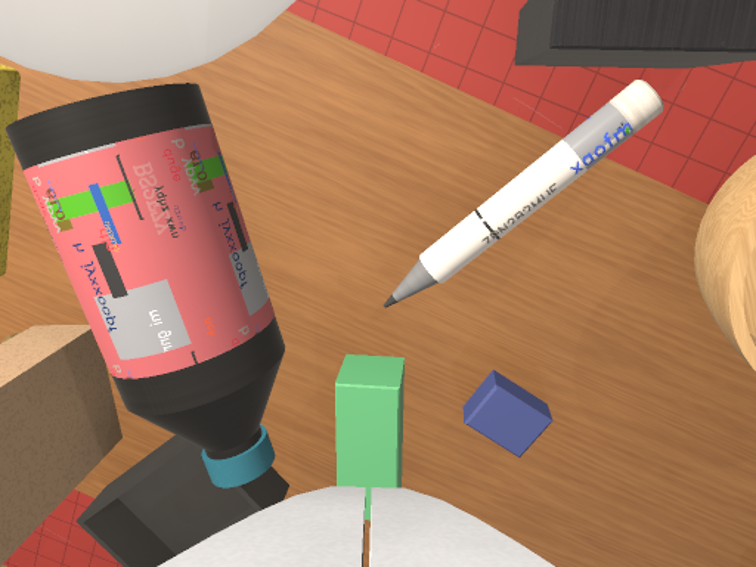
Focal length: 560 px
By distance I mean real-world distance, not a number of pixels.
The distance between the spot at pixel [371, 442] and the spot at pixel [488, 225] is 4.3in.
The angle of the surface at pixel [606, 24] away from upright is 90°.
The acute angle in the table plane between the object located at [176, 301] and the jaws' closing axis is 74°.
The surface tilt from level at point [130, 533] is 90°.
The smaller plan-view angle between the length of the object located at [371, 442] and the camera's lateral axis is 90°.
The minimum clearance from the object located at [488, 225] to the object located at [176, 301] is 1.8in.
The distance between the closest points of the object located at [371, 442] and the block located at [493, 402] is 1.1in.
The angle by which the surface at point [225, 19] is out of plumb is 81°.
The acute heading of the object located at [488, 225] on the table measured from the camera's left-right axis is 42°.
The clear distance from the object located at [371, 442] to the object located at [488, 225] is 1.1in.
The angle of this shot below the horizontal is 71°.
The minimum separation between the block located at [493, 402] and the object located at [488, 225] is 2.0in.
